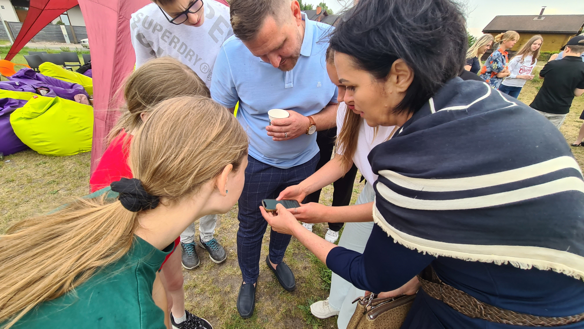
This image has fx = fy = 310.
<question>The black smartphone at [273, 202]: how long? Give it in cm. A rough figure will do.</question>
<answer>Roughly 15 centimetres</answer>
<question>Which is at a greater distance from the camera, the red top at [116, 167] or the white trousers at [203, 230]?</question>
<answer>The white trousers</answer>
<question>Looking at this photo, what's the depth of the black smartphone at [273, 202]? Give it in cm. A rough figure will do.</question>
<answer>Roughly 123 centimetres</answer>
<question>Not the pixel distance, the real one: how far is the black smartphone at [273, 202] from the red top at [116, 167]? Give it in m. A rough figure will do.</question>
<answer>Roughly 0.58 metres</answer>
